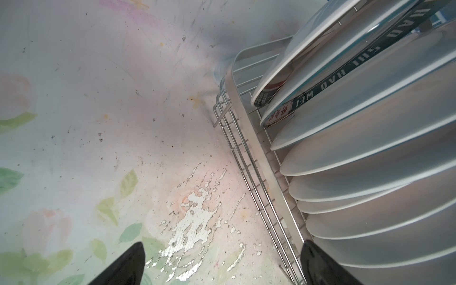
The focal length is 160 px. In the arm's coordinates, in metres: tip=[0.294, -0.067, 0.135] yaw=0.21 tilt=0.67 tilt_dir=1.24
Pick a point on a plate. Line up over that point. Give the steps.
Plate: pixel (402, 73)
Spot straight below the gripper: (182, 206)
Offset right in the image ≈ 0.095 m
Offset up in the image ≈ 0.095 m
Image right, in the arm's axes = (cos(yaw), sin(yaw)) = (cos(0.21), sin(0.21)) = (0.978, 0.208)
Image up, in the arm's axes = (-sin(yaw), cos(yaw)) = (-0.208, 0.978)
Move = offset right × image right + offset up × image up = 0.095 × (0.978, 0.208) + 0.095 × (-0.208, 0.978) = (0.073, 0.113) m
New position = tip + move = (0.294, -0.067) + (0.073, 0.113) = (0.367, 0.046) m
Length of the move = √(0.073² + 0.113²) = 0.135 m
Already lined up (within 0.02 m)? 0.135 ≥ 0.02, so no
